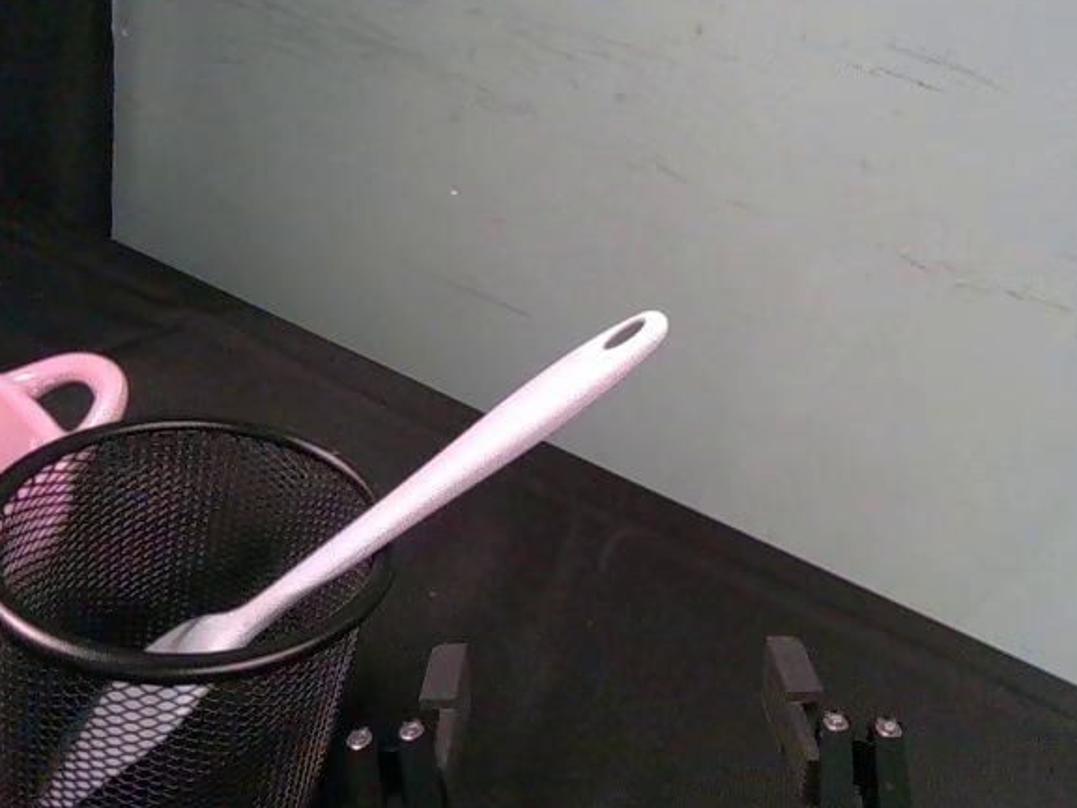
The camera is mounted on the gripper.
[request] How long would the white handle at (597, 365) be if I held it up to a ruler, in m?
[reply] about 0.130 meters
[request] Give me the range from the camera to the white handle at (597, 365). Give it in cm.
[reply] about 17.1 centimeters
